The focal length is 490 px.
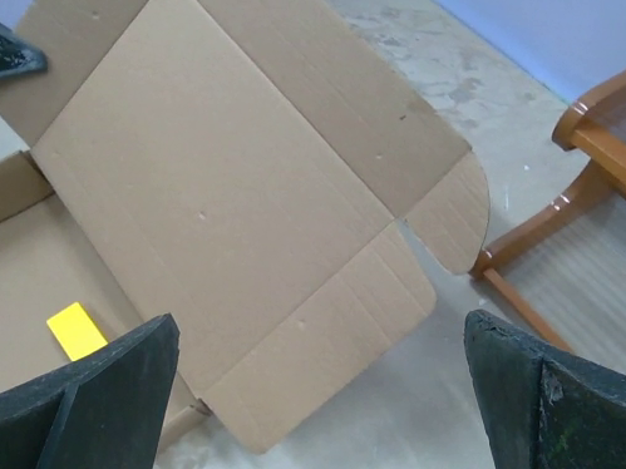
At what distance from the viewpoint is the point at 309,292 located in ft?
1.03

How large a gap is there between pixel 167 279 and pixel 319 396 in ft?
0.45

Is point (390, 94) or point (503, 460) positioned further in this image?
point (390, 94)

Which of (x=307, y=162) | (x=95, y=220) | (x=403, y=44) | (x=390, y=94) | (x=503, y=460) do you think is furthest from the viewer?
(x=403, y=44)

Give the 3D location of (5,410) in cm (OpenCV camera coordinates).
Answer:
(-5.0, 2.9, 7.8)

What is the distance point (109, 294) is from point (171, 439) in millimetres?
137

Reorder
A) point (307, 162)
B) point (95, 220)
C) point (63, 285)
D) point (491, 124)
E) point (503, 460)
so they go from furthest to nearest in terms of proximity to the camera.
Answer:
point (491, 124) → point (63, 285) → point (95, 220) → point (307, 162) → point (503, 460)

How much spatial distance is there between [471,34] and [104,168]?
483 mm

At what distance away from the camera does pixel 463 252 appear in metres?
0.27

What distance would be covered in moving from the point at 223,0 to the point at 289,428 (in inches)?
11.40

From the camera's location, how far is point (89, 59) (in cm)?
38.2

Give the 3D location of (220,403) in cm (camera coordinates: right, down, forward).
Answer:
(-6.1, 11.1, 31.9)

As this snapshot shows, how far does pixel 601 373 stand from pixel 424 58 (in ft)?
1.90

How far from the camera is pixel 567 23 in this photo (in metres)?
0.53

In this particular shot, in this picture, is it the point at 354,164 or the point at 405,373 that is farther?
the point at 405,373

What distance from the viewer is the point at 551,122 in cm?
53.3

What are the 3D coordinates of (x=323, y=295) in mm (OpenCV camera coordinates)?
(6, 39, 311)

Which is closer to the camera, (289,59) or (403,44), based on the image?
(289,59)

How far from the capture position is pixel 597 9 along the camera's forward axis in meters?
0.49

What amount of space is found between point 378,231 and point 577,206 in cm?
23.2

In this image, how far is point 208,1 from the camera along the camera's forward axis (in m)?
0.35

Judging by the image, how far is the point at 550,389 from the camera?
90mm

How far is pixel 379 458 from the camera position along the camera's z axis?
0.35 metres
